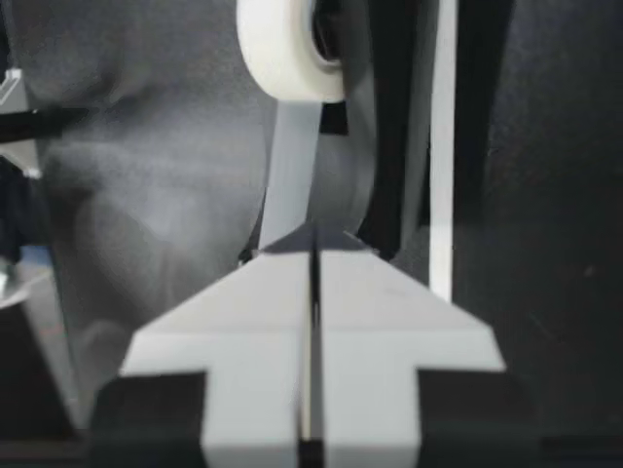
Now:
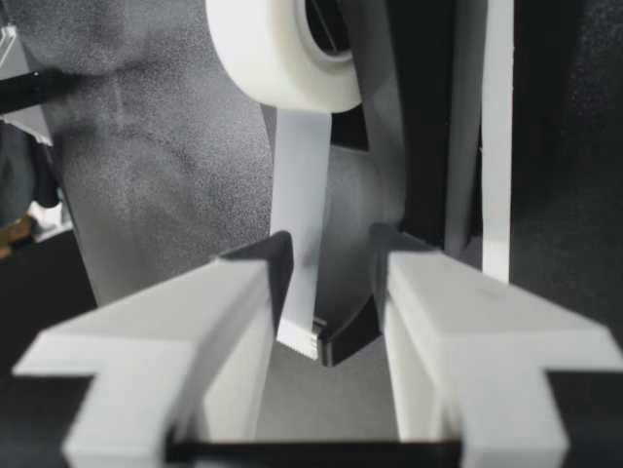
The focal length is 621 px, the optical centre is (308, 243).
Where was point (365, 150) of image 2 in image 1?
[344, 132]
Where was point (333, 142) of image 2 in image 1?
[321, 130]
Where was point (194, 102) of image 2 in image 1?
[187, 126]
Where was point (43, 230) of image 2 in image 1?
out of view
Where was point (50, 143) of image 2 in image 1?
[37, 177]
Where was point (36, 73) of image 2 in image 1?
[35, 111]
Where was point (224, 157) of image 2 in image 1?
[211, 174]
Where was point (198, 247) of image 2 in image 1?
[177, 263]
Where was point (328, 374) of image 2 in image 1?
hidden
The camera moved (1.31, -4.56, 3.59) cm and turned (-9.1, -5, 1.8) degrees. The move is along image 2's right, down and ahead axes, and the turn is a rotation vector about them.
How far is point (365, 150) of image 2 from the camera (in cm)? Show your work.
Match in image 1: (344, 132)
Lens distortion: small
Corrected for the turn = (344, 132) rotated by (9.1, 5, -1.8) degrees = (396, 23)
Parallax in y = 23 − 150 = -127 px
Pixels from centre = 23 − 243 = -220 px
Depth = (focal length × move down − pixels from centre × move ahead) ÷ parallax = (621 × (-4.56) − (-220) × 3.59) ÷ (-127) = (-2831.76 − (-789.8)) ÷ (-127) = -2041.96 ÷ (-127) = 16.1 cm
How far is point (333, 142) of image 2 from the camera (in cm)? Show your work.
Match in image 1: (321, 130)
Lens distortion: small
Corrected for the turn = (321, 130) rotated by (9.1, 5, -1.8) degrees = (372, 22)
Parallax in y = 22 − 142 = -120 px
Pixels from centre = 22 − 243 = -221 px
Depth = (focal length × move down − pixels from centre × move ahead) ÷ parallax = (621 × (-4.56) − (-221) × 3.59) ÷ (-120) = (-2831.76 − (-793.39)) ÷ (-120) = -2038.37 ÷ (-120) = 17.0 cm
